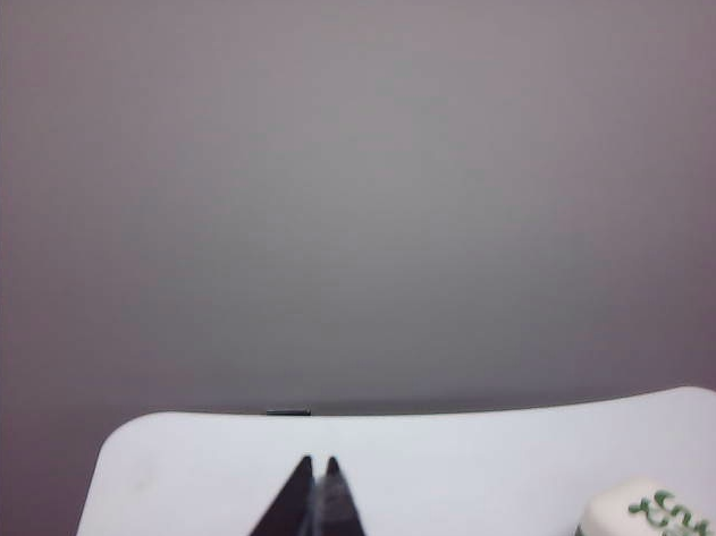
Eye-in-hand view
the block at 649,516 vs point 209,68 closest: block at 649,516
straight-line distance point 229,59 to the block at 649,516 (centimeters): 62
point 544,433 observed depth (centimeters): 53
viewer distance to point 229,59 (centimeters): 63
camera range to point 343,411 (centimeters): 90
point 178,84 to point 209,68 straight line (centimeters): 4
